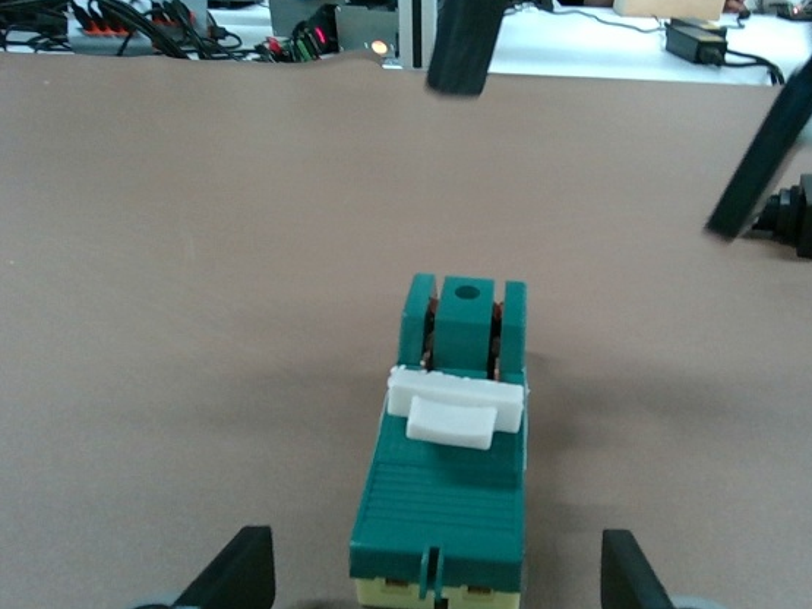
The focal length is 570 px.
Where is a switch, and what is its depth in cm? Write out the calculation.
Position in the image: (444, 482)
Edges: (377, 443), (526, 450)
Size in the image = sqrt((526 - 377)^2 + (450 - 443)^2) = 149 px
Physical size: about 4.3 cm
Distance = focal length * physical size / size in the image = 570 * 4.3 / 149 = 16.4 cm
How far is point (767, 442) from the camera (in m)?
0.212
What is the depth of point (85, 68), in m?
0.606
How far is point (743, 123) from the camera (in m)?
0.540
